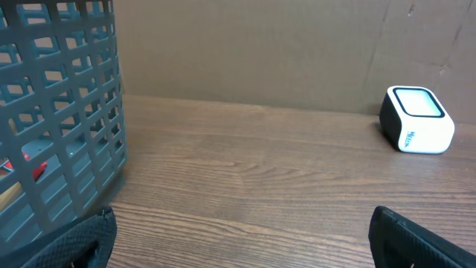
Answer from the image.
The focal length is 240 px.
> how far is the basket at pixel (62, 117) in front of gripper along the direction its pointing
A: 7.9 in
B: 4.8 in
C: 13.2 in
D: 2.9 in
B
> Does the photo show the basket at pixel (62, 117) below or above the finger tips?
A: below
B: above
B
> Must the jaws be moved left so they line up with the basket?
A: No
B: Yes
B
